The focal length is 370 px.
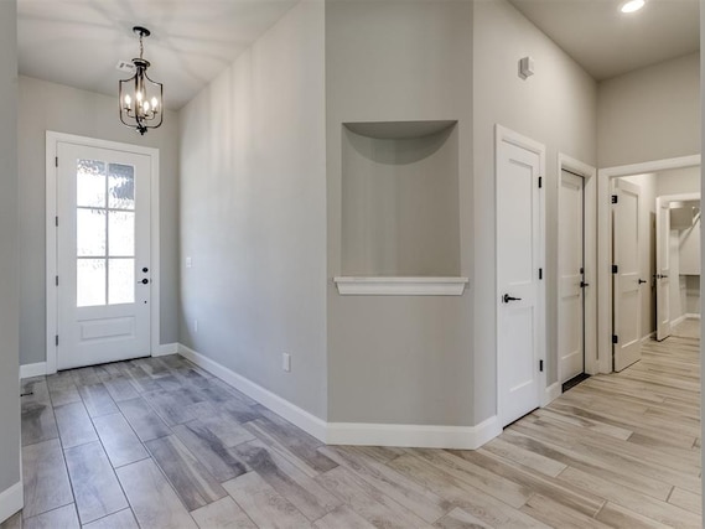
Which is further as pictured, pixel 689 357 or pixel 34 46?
pixel 689 357

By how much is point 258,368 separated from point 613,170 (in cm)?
384

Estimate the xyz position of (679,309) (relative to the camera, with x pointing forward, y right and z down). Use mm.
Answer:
(6644, 5804, 793)

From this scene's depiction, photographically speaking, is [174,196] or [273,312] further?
[174,196]

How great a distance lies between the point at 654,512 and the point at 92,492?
2.69 meters

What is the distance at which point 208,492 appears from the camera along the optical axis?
1818 millimetres

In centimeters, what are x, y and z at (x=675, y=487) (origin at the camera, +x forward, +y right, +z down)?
(190, 164, 114)

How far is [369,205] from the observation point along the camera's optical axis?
2.52 m

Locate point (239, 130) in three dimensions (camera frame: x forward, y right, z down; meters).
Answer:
(3.21, -0.99, -1.17)

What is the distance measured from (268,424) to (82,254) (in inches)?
113

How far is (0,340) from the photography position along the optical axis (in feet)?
5.30

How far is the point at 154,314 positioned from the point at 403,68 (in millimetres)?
3763

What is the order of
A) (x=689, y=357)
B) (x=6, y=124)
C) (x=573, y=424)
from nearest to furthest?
1. (x=6, y=124)
2. (x=573, y=424)
3. (x=689, y=357)

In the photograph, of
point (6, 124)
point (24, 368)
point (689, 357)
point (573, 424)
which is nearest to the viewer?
point (6, 124)

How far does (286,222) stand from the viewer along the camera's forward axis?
265 centimetres

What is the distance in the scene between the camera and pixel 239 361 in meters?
3.24

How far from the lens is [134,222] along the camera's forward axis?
4137 mm

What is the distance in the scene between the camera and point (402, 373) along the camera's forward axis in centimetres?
230

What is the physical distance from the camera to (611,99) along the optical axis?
3701 mm

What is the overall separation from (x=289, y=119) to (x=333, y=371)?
1755 millimetres

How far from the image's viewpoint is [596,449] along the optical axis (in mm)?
2275

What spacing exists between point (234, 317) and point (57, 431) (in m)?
1.42

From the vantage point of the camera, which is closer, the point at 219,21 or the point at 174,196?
the point at 219,21
